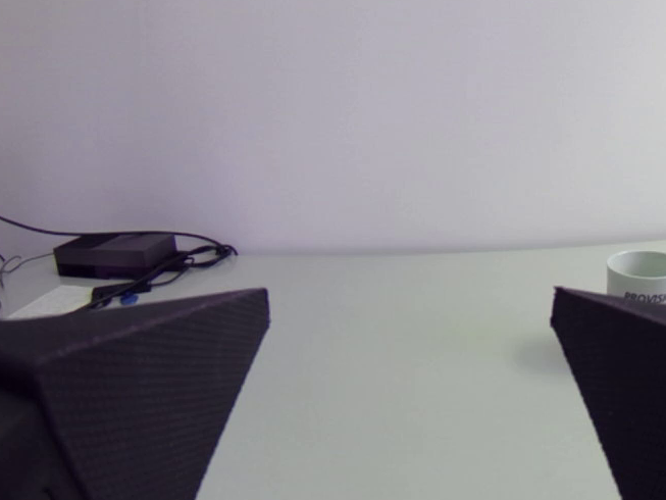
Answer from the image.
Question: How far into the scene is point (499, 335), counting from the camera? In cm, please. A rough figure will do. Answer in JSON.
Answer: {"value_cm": 49}

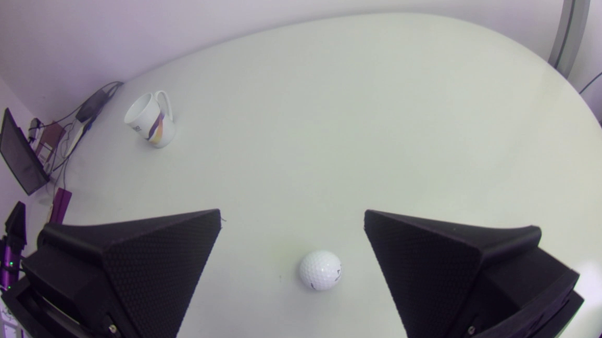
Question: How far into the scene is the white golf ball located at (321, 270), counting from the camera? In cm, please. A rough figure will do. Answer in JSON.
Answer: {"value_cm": 21}

